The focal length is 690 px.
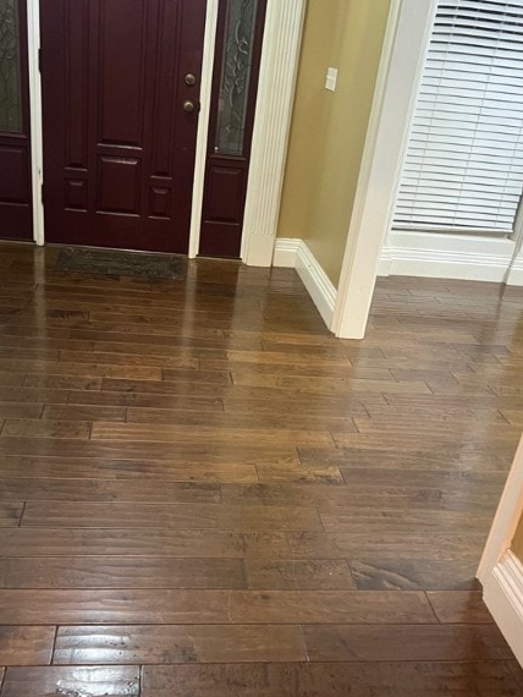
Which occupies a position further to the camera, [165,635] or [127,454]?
[127,454]

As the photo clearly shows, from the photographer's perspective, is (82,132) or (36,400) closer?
(36,400)

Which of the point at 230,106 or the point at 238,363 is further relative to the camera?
the point at 230,106

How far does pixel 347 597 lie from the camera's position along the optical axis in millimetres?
1755

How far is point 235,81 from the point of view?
405 centimetres

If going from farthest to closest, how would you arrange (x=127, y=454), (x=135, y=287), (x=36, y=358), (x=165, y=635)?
1. (x=135, y=287)
2. (x=36, y=358)
3. (x=127, y=454)
4. (x=165, y=635)

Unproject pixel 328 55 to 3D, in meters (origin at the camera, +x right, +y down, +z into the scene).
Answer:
(0.37, -1.64, 3.97)

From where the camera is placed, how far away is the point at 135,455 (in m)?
2.25

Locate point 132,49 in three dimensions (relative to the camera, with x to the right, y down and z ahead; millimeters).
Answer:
(-726, -1672, 3934)

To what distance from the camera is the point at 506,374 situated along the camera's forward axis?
3196 millimetres

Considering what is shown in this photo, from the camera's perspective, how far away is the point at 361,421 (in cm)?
266

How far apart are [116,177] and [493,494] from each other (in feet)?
9.67

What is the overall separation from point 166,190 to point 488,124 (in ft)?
6.50

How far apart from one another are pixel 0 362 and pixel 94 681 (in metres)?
1.63

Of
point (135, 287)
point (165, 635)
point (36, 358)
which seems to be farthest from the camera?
point (135, 287)

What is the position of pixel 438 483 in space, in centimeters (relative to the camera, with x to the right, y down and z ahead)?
(60, 46, 231)

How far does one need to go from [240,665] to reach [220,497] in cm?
64

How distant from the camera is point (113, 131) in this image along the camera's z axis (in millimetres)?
4089

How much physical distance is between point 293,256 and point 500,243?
1347 mm

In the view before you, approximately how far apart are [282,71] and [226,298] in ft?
4.39

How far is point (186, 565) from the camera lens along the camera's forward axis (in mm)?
1786

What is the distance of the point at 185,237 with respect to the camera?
4.37 m

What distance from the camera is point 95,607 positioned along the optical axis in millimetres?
1616
